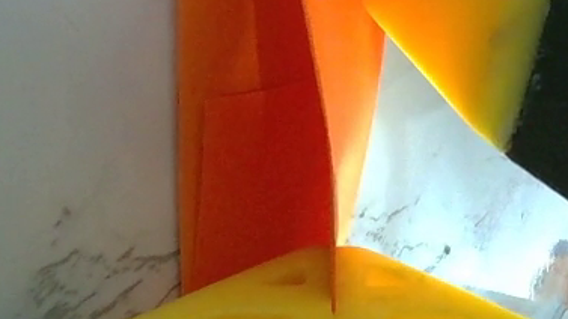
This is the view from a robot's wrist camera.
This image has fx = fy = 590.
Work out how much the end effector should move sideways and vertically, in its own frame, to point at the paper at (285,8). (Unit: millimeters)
Go 8 millimeters left and 41 millimeters up.
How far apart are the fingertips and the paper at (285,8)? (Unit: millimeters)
Close to 44 millimeters.
